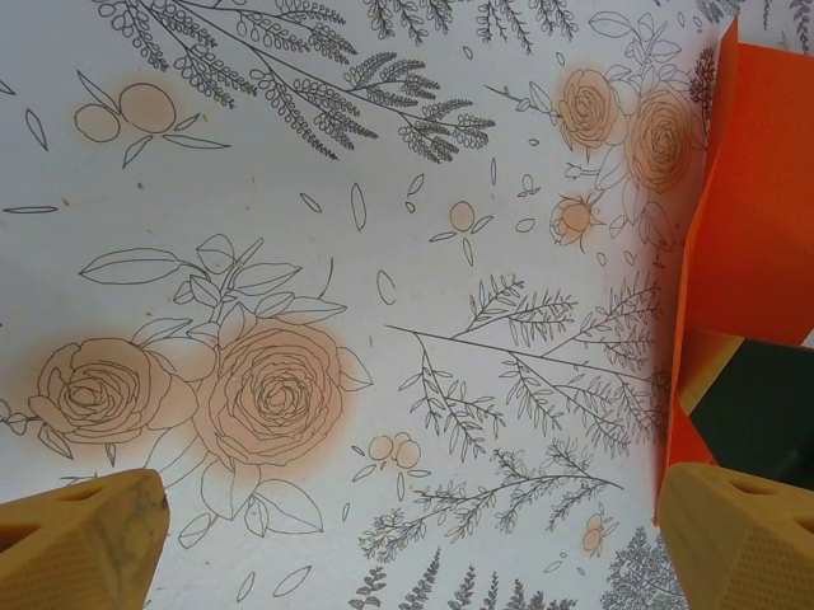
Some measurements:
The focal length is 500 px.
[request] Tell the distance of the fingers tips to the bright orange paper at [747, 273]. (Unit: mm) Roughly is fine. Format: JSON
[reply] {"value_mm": 181}
